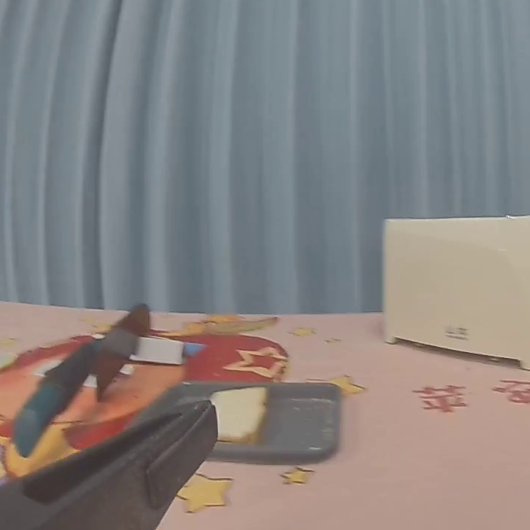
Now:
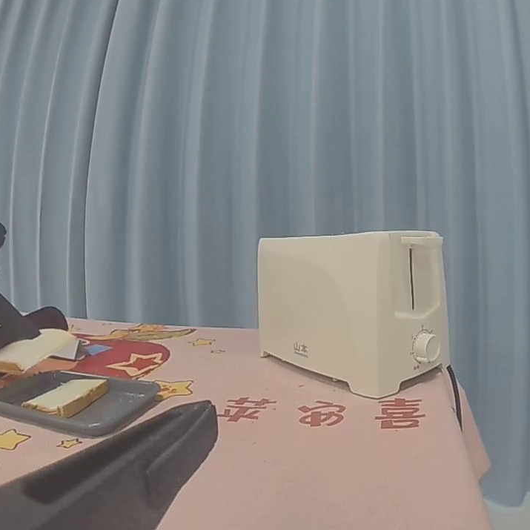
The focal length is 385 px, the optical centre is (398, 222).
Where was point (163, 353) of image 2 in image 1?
[275, 348]
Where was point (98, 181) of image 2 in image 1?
[112, 160]
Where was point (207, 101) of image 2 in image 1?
[236, 76]
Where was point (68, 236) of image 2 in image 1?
[78, 220]
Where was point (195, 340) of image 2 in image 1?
[293, 330]
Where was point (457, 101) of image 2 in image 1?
[495, 85]
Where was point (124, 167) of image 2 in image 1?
[141, 146]
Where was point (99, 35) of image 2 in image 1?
[109, 3]
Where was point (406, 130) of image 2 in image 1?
[446, 113]
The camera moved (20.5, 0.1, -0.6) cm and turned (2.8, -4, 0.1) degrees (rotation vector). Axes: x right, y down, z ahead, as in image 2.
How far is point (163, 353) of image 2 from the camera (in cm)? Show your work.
Match in image 1: (275, 348)
Lens distortion: too large to triangulate
Estimated depth ≈ 47.2 cm
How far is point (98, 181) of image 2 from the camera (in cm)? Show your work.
Match in image 1: (112, 160)
Lens distortion: too large to triangulate
Estimated depth ≈ 112.1 cm
